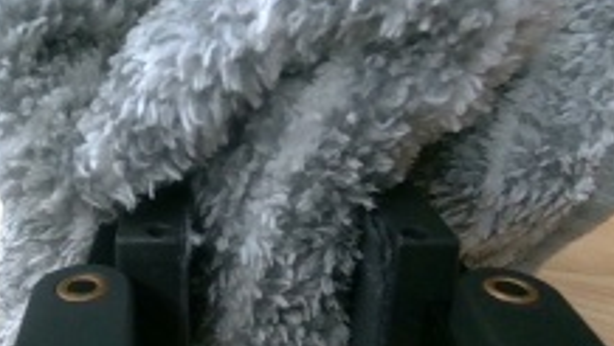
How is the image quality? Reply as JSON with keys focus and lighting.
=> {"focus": "soft, slightly blurry", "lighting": "moderate, with dark shadows in the folds"}
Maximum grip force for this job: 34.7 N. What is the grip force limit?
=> 34.7 N
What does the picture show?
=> A close-up of a fluffy, folded textile with dark gripper parts in front of it and a bit of wood-like surface at the right.
Judge whether the point at [280, 68] lies more than 18 centimetres away from the camera.
=> No
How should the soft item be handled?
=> Grip a thick fold firmly but gently, and lift slowly so the pile doesn't snag.
